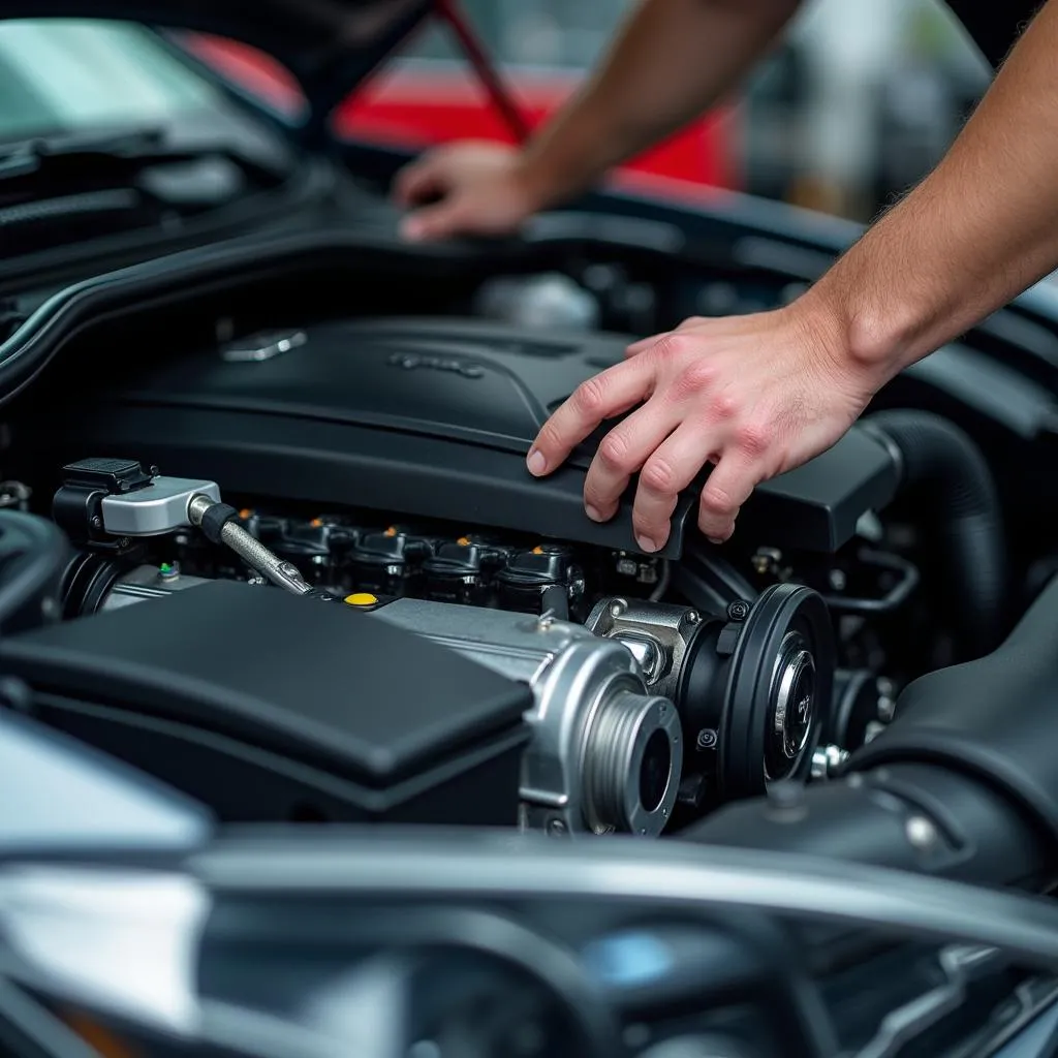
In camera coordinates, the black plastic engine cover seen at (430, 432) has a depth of 111.4 centimeters.
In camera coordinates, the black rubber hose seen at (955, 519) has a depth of 128.5 centimeters.
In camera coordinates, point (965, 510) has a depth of 128.2 centimeters.
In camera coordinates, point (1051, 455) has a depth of 136.1 centimeters.
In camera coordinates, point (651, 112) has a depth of 162.7 centimeters.
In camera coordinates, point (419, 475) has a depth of 109.6 centimeters.
